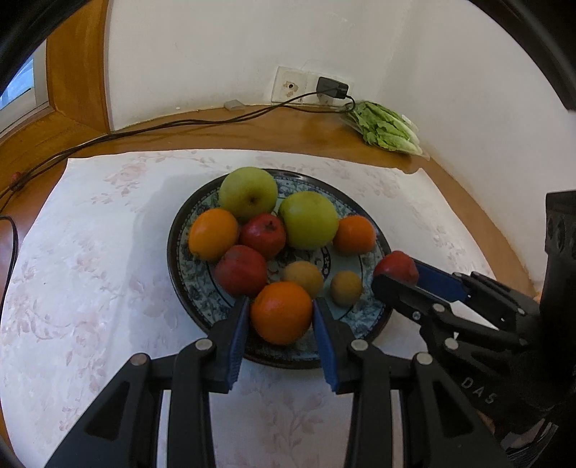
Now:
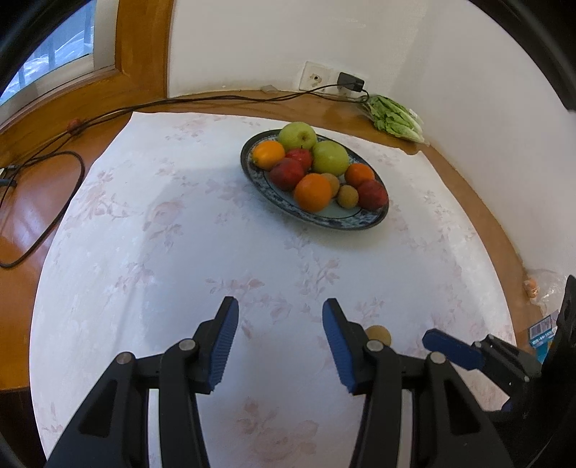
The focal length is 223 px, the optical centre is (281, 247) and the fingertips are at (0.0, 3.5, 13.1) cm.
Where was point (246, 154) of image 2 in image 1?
[182, 231]
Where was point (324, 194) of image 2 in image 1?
[300, 310]
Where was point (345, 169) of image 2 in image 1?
[333, 234]
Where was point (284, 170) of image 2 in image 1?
[232, 271]
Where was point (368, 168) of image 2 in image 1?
[365, 221]
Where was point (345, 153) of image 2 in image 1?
[330, 207]
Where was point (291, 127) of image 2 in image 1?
[235, 182]
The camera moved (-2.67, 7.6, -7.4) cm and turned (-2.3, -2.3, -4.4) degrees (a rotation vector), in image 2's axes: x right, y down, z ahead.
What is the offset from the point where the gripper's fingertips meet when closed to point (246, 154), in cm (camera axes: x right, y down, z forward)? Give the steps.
Match in image 1: (182, 231)
Lens distortion: too large to triangulate
Estimated depth ≈ 22.2 cm
Right of the camera ≈ -3.7 cm
Down from the camera ≈ -10.0 cm
Offset = (right, down, depth) - fingertips = (-3.7, -10.0, 22.2) - (0.0, 3.5, 13.1) = (-3.7, -13.5, 9.1) cm
If I closed now, would that point be between the fingertips? no
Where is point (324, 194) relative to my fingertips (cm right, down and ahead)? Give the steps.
Match in image 1: (300, 310)
Lens distortion: small
Corrected for the turn = (300, 310) rotated by (2.3, 2.3, 4.4) degrees = (304, 302)
Disparity in y = 302 - 194 = 108 px
Pixels from centre = 302 - 247 = 55 px
Depth = (focal length * move down - pixels from centre * move ahead) / disparity = (223 * 7.6 - 55 * (-7.4)) / 108 = (1694.8 - (-407)) / 108 = 2101.8 / 108 = 19.5 cm
Right of the camera ≈ 3.9 cm
Down from the camera ≈ -4.8 cm
Offset = (right, down, depth) - fingertips = (3.9, -4.8, 19.5) - (0.0, 3.5, 13.1) = (3.9, -8.3, 6.4) cm
If I closed now, would that point be between the fingertips? no
